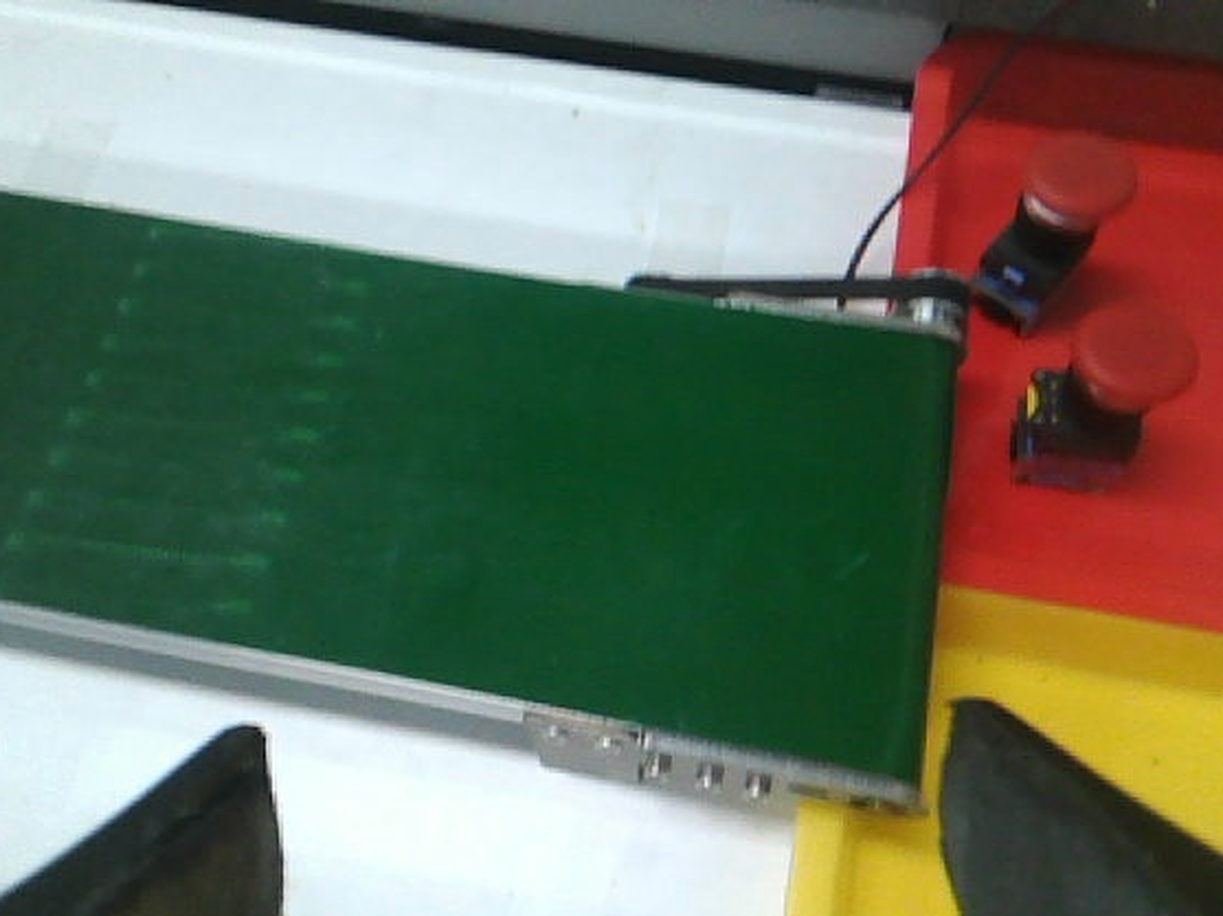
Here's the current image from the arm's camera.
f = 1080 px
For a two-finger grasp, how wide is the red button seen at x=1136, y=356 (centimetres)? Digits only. 3.5
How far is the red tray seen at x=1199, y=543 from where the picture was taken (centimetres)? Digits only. 39.1
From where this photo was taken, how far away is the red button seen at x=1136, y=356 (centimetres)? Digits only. 33.6
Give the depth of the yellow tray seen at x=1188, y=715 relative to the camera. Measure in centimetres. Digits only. 36.5
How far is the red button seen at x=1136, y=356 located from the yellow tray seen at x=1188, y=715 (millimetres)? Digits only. 124
